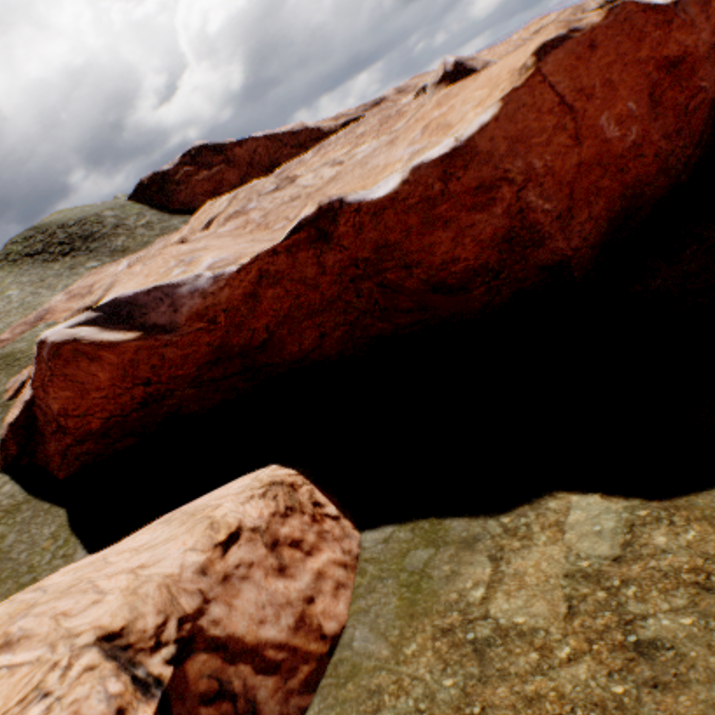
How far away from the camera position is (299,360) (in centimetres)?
2268

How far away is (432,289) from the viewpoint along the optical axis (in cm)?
2245

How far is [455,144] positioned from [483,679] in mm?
15491

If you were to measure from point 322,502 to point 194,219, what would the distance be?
2225 centimetres

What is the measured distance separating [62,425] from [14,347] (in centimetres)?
1695

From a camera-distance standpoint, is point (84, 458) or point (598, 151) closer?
point (84, 458)

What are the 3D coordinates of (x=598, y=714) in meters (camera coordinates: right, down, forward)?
(4.38, 6.55, 10.12)

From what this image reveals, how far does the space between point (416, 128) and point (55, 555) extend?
21.1 m

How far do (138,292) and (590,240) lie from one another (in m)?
17.6

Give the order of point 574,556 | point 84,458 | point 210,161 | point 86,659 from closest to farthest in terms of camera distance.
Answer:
point 86,659, point 574,556, point 84,458, point 210,161

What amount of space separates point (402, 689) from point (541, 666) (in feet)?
9.17

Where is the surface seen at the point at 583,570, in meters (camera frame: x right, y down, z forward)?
(5.05, 4.89, 12.92)

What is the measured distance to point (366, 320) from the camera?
2293 centimetres

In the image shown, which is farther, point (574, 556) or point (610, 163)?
point (610, 163)

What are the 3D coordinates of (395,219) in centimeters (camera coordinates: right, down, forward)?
(115, -451, 1986)

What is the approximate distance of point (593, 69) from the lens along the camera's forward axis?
21.6m

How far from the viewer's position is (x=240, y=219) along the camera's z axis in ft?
90.8

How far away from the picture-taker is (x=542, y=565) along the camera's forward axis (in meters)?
13.2

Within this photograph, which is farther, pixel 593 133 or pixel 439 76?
pixel 439 76

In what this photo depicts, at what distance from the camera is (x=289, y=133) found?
65.0 m

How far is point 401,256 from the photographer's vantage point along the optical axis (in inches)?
821

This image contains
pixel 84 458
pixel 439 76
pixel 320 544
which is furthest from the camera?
pixel 439 76

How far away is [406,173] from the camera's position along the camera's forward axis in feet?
62.9
